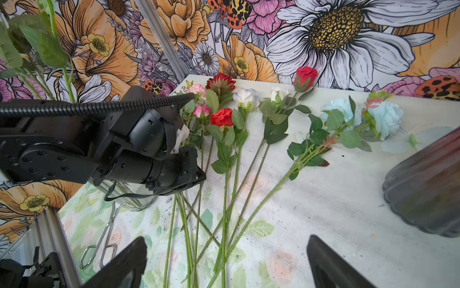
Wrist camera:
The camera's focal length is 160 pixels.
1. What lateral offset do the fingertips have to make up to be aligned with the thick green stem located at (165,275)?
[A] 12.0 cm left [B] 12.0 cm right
[A]
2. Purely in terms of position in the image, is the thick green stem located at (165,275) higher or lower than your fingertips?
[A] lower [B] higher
[A]
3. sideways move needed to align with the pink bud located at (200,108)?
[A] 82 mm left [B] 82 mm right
[A]
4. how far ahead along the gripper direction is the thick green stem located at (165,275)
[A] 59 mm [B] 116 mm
[B]
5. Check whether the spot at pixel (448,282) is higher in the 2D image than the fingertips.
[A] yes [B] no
[B]
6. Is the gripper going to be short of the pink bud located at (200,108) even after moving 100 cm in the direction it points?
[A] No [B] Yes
[A]
